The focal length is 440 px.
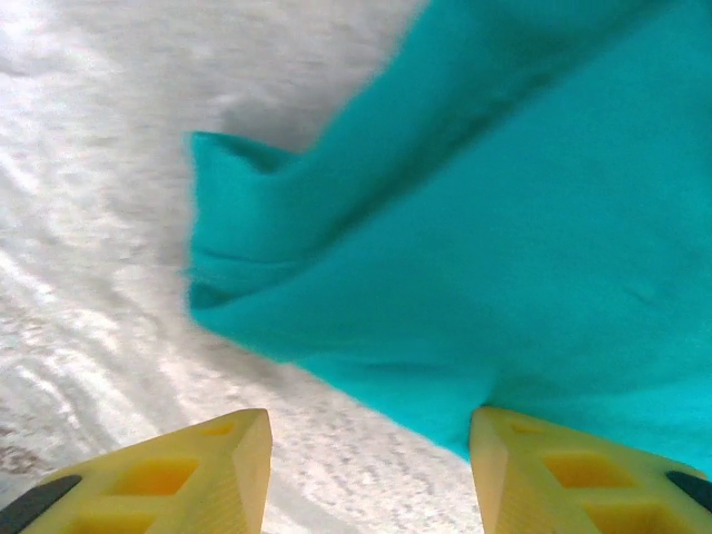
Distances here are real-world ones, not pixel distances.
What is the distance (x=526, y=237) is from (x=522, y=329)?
18 mm

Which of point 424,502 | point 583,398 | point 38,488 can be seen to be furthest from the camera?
point 424,502

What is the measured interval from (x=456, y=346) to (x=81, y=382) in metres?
0.094

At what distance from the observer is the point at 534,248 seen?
0.236 ft

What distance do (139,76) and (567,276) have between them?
0.255 feet

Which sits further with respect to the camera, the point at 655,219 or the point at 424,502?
the point at 424,502

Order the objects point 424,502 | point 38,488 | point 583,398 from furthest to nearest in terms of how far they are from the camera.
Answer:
1. point 424,502
2. point 583,398
3. point 38,488

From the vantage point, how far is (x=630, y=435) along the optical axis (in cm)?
9.0

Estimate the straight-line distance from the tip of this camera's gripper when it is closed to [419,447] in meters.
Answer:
0.019

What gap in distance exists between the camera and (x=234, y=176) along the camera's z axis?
0.072 m

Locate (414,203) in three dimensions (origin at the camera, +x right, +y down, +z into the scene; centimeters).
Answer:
(0.9, -1.0, 7.1)

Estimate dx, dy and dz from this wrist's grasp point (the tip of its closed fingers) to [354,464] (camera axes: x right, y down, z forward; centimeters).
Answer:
(-0.3, 1.5, 1.8)

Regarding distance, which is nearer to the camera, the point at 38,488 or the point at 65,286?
the point at 38,488

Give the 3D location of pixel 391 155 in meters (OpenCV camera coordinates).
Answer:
(0.005, -0.017, 0.068)

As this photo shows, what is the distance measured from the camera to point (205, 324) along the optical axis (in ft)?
0.299

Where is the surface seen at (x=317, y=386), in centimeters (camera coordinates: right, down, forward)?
(-1.0, 2.7, 9.8)

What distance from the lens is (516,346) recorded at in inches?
3.20

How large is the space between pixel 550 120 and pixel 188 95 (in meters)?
0.056

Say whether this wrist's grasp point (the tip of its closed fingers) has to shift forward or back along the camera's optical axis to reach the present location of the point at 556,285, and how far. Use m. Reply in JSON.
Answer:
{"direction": "back", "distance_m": 0.018}

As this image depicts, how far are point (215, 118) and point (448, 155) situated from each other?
0.038m

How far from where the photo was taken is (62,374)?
0.109 meters

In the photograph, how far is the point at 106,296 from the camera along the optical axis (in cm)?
9.4

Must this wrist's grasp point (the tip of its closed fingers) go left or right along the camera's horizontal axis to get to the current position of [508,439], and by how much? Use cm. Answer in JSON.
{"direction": "right", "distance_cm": 2.4}

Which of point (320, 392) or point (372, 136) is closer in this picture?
point (372, 136)

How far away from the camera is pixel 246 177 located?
0.072 m

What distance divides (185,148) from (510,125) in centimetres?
5.3

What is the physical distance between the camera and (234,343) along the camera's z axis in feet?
0.312
